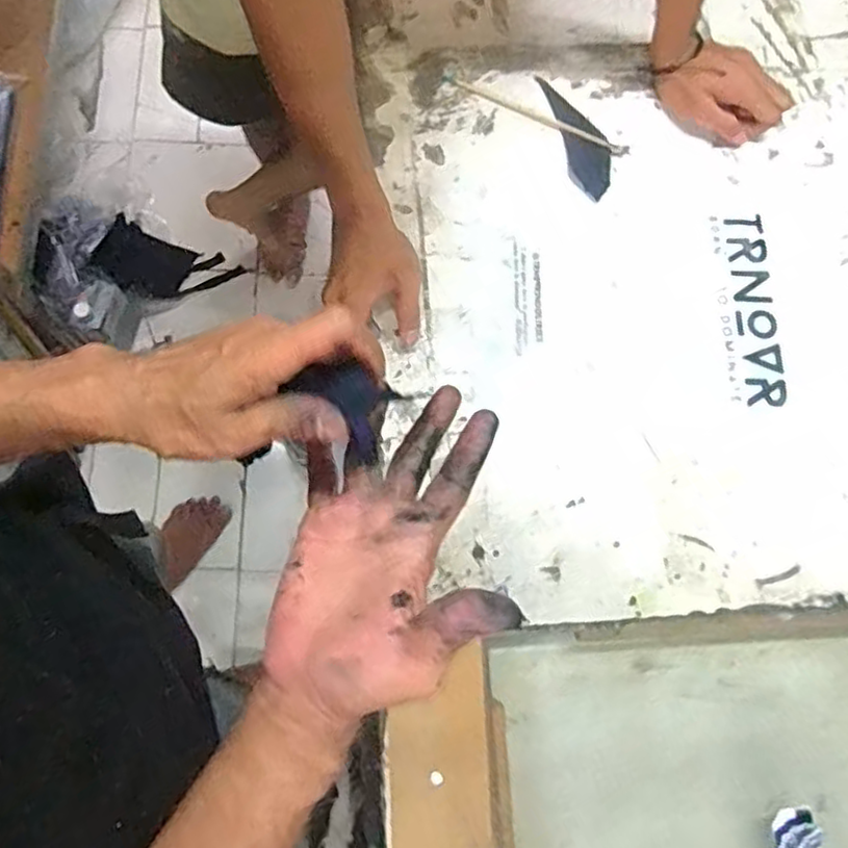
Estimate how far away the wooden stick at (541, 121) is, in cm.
69.8
